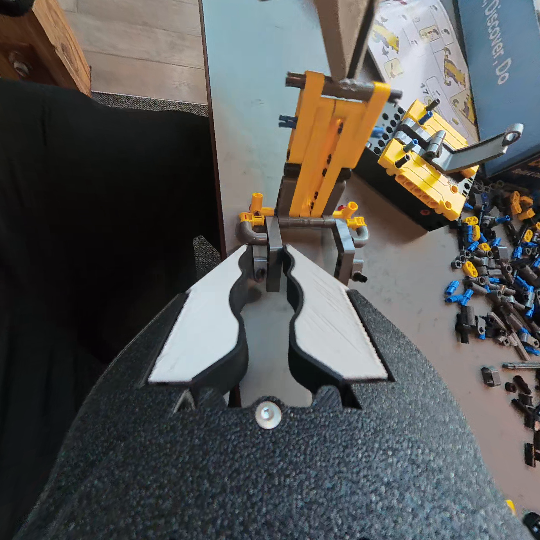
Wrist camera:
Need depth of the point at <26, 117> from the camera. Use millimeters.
223 mm
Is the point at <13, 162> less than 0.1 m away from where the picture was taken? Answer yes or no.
no
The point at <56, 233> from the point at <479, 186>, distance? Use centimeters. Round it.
41 cm
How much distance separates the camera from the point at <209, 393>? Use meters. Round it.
0.06 m
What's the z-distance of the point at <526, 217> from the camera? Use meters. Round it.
0.23 m
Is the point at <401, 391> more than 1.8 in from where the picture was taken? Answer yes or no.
yes
